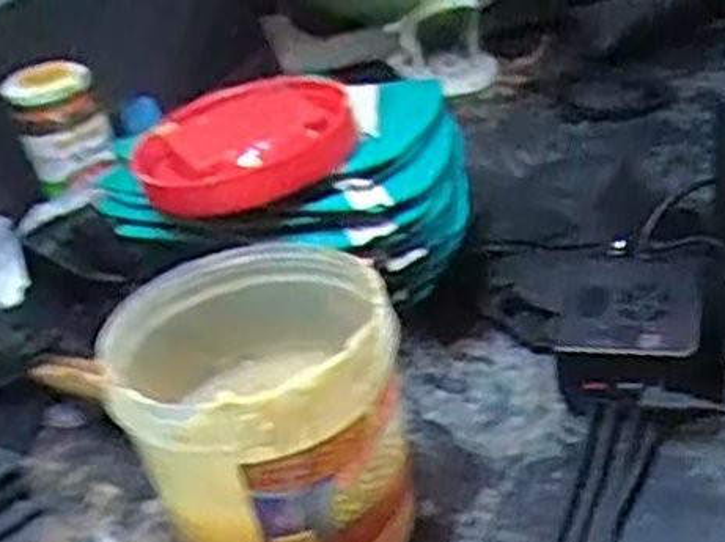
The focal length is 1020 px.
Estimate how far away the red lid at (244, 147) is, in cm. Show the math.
Endpoints: (135, 178), (354, 115)
True span: about 12.3 cm
Span in pixels = sqrt((354 - 135)^2 + (178 - 115)^2) = 228 px
Depth = focal length * true span / span in pixels = 1020 * 12.3 / 228 = 55.0 cm
